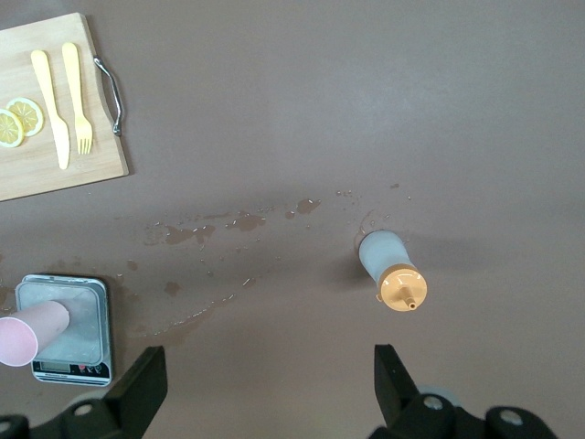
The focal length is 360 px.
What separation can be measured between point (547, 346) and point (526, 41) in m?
0.47

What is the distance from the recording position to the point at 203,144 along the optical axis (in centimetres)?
54.7

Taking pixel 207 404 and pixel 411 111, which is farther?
pixel 207 404

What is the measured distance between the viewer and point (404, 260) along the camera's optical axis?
456 mm

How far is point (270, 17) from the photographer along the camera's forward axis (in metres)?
0.50

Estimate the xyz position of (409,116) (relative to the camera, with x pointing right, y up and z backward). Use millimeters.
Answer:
(168, 153, -519)

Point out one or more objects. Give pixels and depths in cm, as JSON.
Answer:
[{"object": "bottle", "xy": [393, 271], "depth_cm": 41.0}]

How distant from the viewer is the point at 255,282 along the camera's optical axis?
0.59 m

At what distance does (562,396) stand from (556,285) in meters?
0.20

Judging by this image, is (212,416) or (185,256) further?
(212,416)

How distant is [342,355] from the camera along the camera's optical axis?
60.6 centimetres

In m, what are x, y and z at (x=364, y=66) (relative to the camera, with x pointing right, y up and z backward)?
(0.101, 0.223, -0.509)

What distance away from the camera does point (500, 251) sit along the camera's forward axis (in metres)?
0.55

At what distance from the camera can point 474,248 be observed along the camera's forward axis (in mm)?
552

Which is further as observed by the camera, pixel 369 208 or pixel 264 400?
pixel 264 400

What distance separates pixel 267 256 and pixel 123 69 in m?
0.36

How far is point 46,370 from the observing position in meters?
0.62

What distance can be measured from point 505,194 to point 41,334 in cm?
71.8
